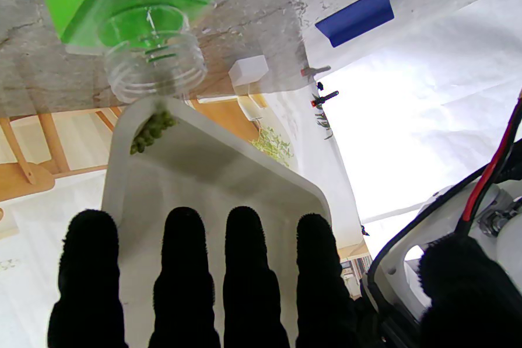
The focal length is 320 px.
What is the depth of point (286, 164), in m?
0.87
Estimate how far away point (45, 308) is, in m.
0.40
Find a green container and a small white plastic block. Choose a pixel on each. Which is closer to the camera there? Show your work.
Green container: at (122, 17), depth: about 13.7 cm
Small white plastic block: at (249, 69), depth: about 58.3 cm
Compare the depths: 13.7 < 58.3
Closer to the camera: green container
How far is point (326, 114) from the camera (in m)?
1.14
